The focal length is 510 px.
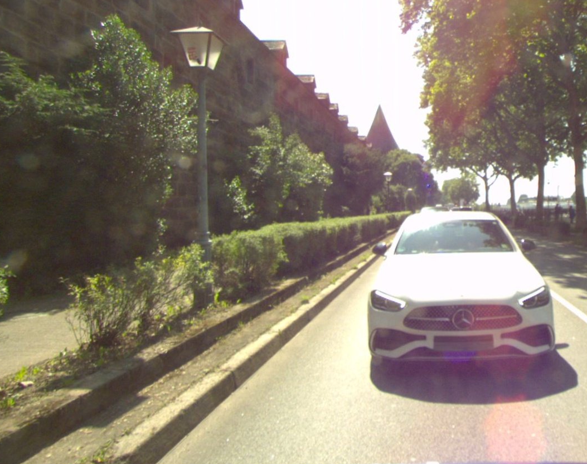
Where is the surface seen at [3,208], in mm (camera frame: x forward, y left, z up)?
(8883, 3985, 371)

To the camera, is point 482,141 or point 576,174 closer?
point 576,174

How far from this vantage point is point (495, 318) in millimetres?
4212

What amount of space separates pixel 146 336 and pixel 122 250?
6806 millimetres

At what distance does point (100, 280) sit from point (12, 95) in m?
3.40

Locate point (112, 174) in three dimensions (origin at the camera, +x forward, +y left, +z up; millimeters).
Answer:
(10928, 3178, 1125)

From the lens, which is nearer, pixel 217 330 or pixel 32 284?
pixel 217 330

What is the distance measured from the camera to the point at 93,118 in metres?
9.44

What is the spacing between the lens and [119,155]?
1037 cm

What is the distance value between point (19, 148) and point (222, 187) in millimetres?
10652

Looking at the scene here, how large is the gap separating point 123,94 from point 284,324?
627cm

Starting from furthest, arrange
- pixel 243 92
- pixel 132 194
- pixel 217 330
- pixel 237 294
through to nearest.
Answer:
pixel 243 92, pixel 132 194, pixel 237 294, pixel 217 330

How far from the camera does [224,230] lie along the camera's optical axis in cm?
1758

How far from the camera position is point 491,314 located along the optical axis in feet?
13.9

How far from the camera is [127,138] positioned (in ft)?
36.6

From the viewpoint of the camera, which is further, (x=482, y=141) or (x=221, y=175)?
(x=482, y=141)

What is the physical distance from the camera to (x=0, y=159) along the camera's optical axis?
373 inches

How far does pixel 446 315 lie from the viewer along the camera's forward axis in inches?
170

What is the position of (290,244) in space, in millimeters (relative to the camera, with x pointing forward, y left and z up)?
(9272, -79, -214)

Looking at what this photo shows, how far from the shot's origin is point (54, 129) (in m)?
9.94

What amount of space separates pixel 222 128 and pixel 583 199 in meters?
19.2

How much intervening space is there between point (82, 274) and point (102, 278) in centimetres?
208

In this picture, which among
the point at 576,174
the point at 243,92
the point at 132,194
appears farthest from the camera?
the point at 576,174
